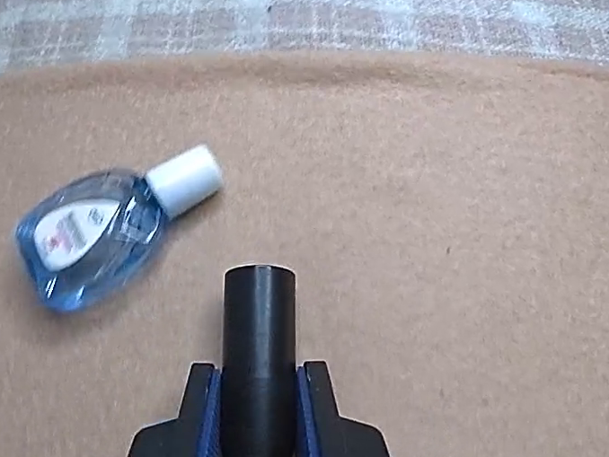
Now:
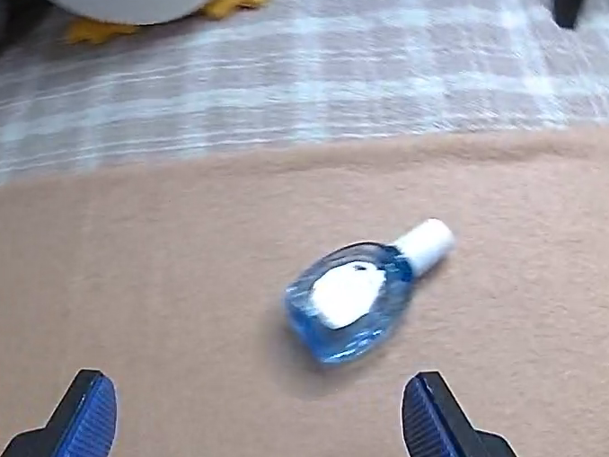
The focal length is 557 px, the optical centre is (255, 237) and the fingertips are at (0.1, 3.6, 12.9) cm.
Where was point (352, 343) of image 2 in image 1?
[84, 288]
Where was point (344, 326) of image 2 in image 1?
[67, 267]
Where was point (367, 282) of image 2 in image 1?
[98, 217]
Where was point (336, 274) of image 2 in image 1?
[69, 206]
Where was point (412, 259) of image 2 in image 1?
[161, 193]
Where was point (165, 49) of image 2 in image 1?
out of view
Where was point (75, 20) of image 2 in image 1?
out of view
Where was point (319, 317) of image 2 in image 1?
[39, 254]
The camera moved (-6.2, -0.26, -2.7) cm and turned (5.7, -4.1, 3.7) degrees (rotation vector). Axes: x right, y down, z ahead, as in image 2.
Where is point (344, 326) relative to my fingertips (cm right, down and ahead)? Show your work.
In image 1: (67, 267)
Lens distortion: small
Corrected for the turn = (67, 267) rotated by (-5.7, 4.1, -3.7) degrees = (113, 333)
Parallax in x = 113 - 344 = -231 px
Pixels from centre = 113 - 255 = -142 px
Depth = (focal length * move right - pixels from centre * move ahead) / parallax = (557 * (-6.2) - (-142) * (-2.7)) / (-231) = (-3453.4 - 383.4) / (-231) = -3836.8 / (-231) = 16.6 cm
Right of the camera = (x - centre x) * depth / focal length = (344 - 255) * 16.6 / 557 = 2.7 cm
Down from the camera = (y - centre y) * depth / focal length = (326 - 237) * 16.6 / 557 = 2.7 cm
From the fingertips = (right, down, depth) - fingertips = (2.7, 2.7, 16.6) - (0.1, 3.6, 12.9) = (2.6, -0.9, 3.7) cm
Would the fingertips close on that exact spot? no
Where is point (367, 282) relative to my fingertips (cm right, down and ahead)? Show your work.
In image 1: (98, 217)
Lens distortion: small
Corrected for the turn = (98, 217) rotated by (-5.7, 4.1, -3.7) degrees = (141, 281)
Parallax in x = 141 - 367 = -226 px
Pixels from centre = 141 - 255 = -114 px
Depth = (focal length * move right - pixels from centre * move ahead) / parallax = (557 * (-6.2) - (-114) * (-2.7)) / (-226) = (-3453.4 - 307.8) / (-226) = -3761.2 / (-226) = 16.6 cm
Right of the camera = (x - centre x) * depth / focal length = (367 - 255) * 16.6 / 557 = 3.3 cm
Down from the camera = (y - centre y) * depth / focal length = (282 - 237) * 16.6 / 557 = 1.3 cm
From the fingertips = (right, down, depth) - fingertips = (3.3, 1.3, 16.6) - (0.1, 3.6, 12.9) = (3.2, -2.3, 3.7) cm
Would the fingertips close on that exact spot? no
